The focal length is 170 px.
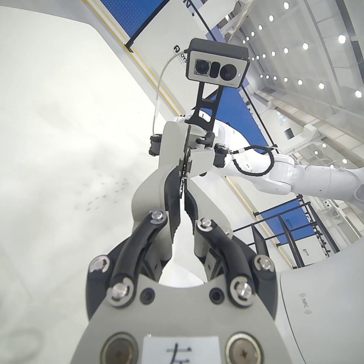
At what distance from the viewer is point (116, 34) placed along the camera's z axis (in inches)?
94.92

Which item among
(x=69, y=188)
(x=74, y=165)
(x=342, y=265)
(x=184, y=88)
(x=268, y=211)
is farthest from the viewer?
(x=268, y=211)

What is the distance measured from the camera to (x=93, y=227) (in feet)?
0.810

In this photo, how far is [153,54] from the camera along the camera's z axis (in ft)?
8.330

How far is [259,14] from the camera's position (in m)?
4.631

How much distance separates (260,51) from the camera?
17.716 feet

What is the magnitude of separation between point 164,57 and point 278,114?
498.8 centimetres

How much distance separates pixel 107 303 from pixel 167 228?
0.139 ft

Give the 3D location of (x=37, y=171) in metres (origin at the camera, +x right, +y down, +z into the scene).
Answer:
(-0.192, -0.013, 0.215)

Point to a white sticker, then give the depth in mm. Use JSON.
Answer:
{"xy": [180, 350], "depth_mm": 46}

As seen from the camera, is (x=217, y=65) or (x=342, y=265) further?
(x=342, y=265)

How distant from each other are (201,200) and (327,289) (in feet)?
1.295

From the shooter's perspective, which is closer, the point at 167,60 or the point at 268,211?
the point at 167,60

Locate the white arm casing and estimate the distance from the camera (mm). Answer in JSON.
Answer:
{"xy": [337, 275], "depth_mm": 305}

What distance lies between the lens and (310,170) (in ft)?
1.383

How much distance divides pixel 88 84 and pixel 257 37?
7.247m

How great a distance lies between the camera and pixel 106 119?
0.376 m

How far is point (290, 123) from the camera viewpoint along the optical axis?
5540 mm

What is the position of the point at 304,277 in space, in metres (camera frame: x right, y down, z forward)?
(0.277, 0.216, 0.349)
